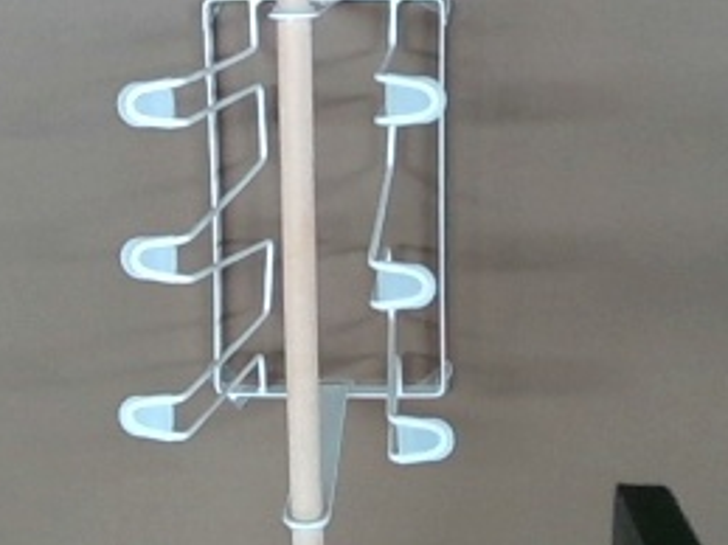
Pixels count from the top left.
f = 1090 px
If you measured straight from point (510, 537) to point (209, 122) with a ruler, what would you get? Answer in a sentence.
Measured in 3D, the distance from point (510, 537) to point (209, 122) is 30.2 cm.
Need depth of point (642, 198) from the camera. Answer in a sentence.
Point (642, 198) has a depth from the camera of 60.9 cm.
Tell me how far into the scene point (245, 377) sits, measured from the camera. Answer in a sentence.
Point (245, 377) lies at roughly 64.5 cm from the camera.
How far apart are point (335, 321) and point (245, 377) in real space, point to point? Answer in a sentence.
The segment joining point (335, 321) and point (245, 377) has a length of 6.3 cm.
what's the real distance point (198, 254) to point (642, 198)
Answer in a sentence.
As the crow flies, point (198, 254) to point (642, 198) is 25.3 cm.
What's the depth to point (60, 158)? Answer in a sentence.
In camera coordinates, point (60, 158) has a depth of 61.8 cm.
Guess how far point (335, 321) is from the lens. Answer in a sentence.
Judging by eye, point (335, 321) is 63.5 cm from the camera.
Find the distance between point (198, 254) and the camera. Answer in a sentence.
The depth of point (198, 254) is 62.8 cm.
